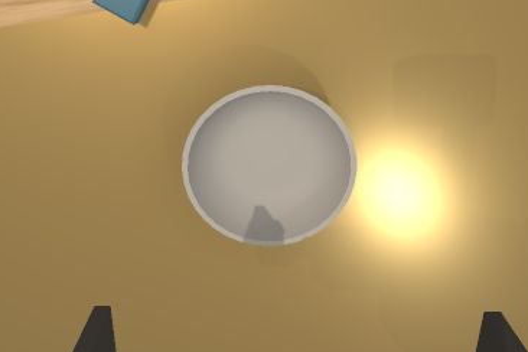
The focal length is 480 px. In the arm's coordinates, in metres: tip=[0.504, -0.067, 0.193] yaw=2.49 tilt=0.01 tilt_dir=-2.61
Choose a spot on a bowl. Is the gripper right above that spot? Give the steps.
Bowl: pixel (269, 165)
Spot straight below the gripper: (276, 150)
Error right in the picture ≈ -0.003 m
Error up in the picture ≈ -0.009 m
Picture right, in the arm's axes = (cos(yaw), sin(yaw)) = (cos(2.49), sin(2.49)) = (-0.795, 0.606)
Picture up, in the arm's axes = (-sin(yaw), cos(yaw)) = (-0.606, -0.795)
Move = error right × picture right + error up × picture up = -0.003 × (-0.795, 0.606) + (-0.009) × (-0.606, -0.795) = (0.008, 0.005) m
Target = tip + move = (0.504, -0.067) + (0.008, 0.005) = (0.512, -0.062) m
Length of the move = √(0.008² + 0.005²) = 0.009 m
Lined up (within 0.02 m)? 0.009 < 0.02, so yes
